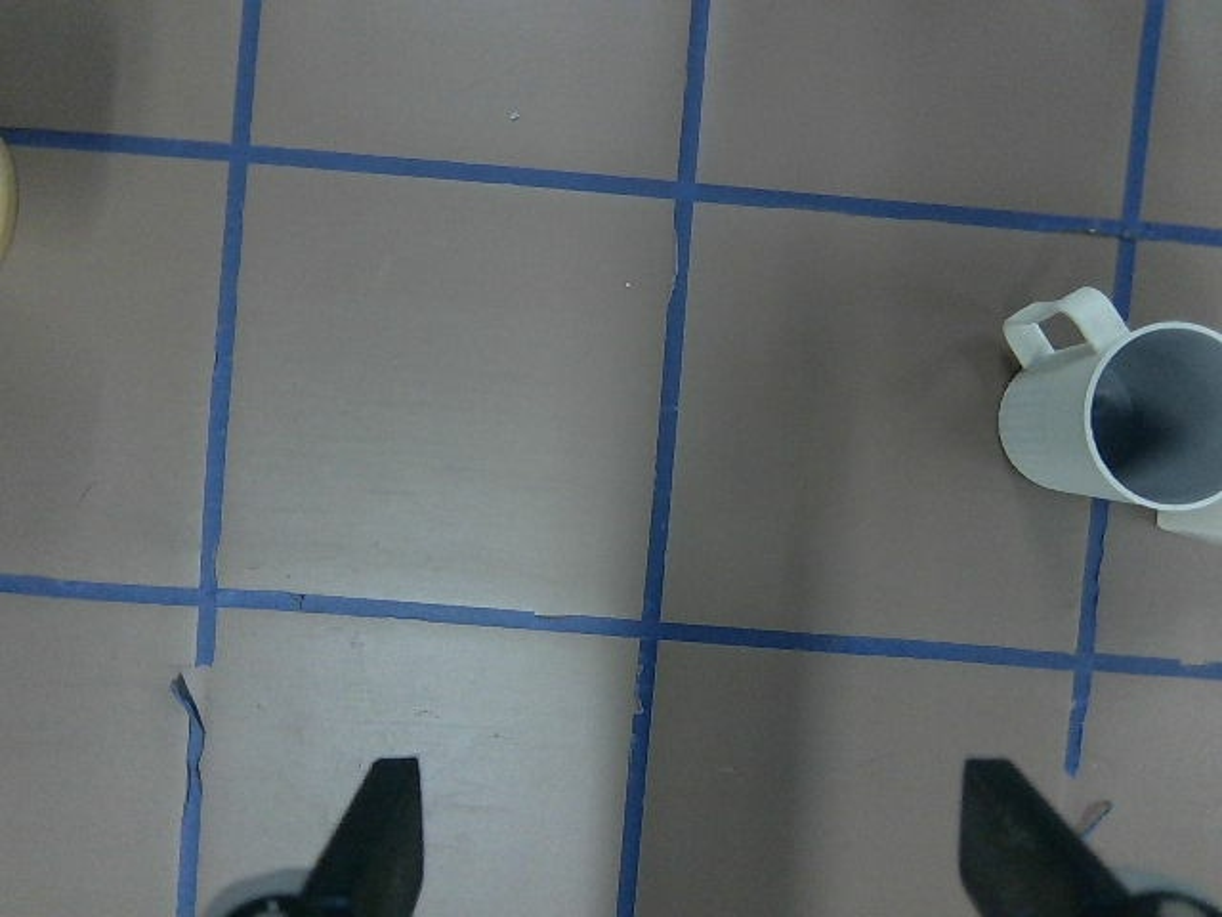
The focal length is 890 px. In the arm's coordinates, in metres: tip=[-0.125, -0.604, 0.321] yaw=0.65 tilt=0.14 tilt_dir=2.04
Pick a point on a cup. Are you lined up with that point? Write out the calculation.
Cup: at (1110, 413)
Where the gripper would land: (629, 580)
Error right in the picture: about 0.265 m
Error up in the picture: about 0.087 m
Picture right, in the arm's axes = (cos(yaw), sin(yaw)) = (cos(0.65), sin(0.65)) = (0.796, 0.605)
Picture up, in the arm's axes = (-sin(yaw), cos(yaw)) = (-0.605, 0.796)
Move = error right * picture right + error up * picture up = 0.265 * (0.796, 0.605) + 0.087 * (-0.605, 0.796) = (0.158, 0.230) m
Goal = tip + move = (-0.125, -0.604) + (0.158, 0.230) = (0.033, -0.374) m
Length of the move = sqrt(0.158^2 + 0.230^2) = 0.279 m
Lined up (within 0.02 m)? 0.279 >= 0.02, so no
